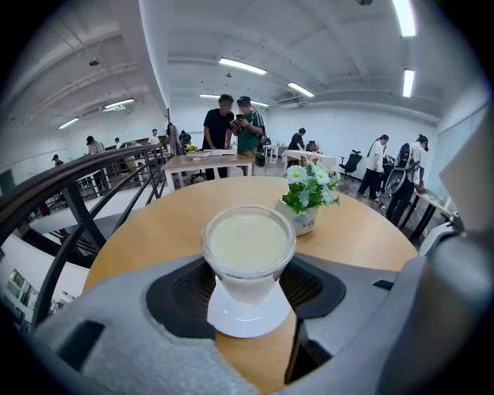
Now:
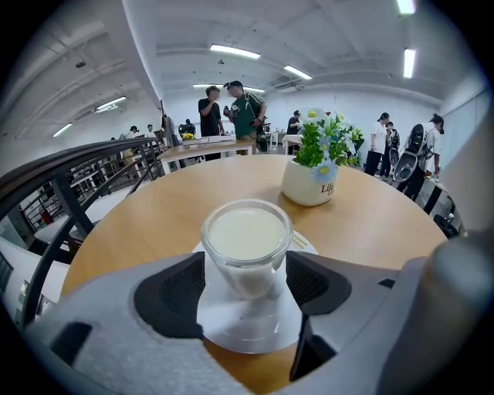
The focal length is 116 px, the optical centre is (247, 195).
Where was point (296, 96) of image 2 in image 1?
[298, 111]
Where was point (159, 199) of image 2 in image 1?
[168, 218]
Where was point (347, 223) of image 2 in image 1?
[321, 252]
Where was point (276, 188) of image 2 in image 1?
hidden
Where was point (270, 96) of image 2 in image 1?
[273, 111]
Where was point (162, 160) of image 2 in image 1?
[166, 170]
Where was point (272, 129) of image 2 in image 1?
[273, 142]
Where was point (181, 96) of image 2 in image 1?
[188, 104]
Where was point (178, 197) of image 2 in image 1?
[186, 218]
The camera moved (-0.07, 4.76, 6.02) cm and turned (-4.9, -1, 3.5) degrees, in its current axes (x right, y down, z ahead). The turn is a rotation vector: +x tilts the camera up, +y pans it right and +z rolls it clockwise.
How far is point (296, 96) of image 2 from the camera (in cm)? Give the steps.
Match in image 1: (298, 111)
Lens distortion: too large to triangulate
Estimated depth ≈ 419.7 cm
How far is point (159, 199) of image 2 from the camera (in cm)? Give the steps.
Match in image 1: (168, 218)
Lens distortion: too large to triangulate
Estimated depth ≈ 25.9 cm
